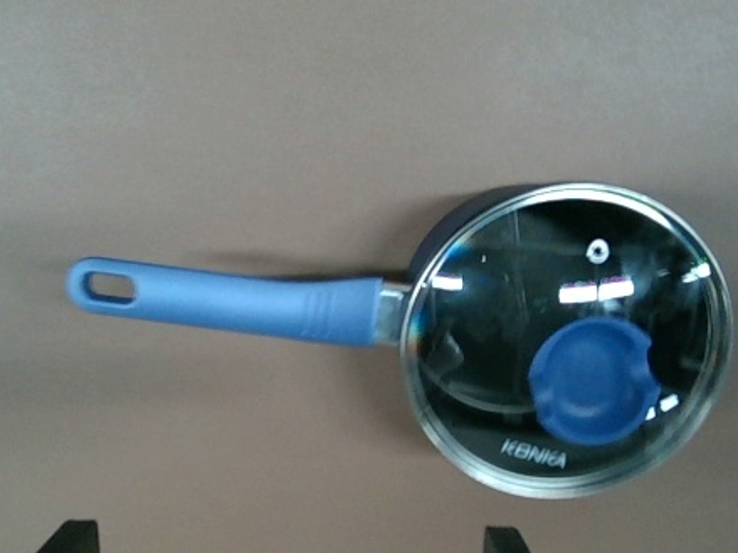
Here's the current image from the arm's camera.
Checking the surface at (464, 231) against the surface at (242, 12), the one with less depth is the surface at (464, 231).
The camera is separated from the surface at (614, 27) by 0.396 metres.
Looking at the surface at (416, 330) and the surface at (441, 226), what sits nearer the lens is the surface at (416, 330).
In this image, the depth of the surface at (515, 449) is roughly 0.357 metres.
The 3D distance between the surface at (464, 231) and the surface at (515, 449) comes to 0.124 metres.
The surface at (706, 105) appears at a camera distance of 0.407 metres.
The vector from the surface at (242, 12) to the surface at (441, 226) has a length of 0.171 metres.
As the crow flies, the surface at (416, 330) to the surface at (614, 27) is 0.217 metres.
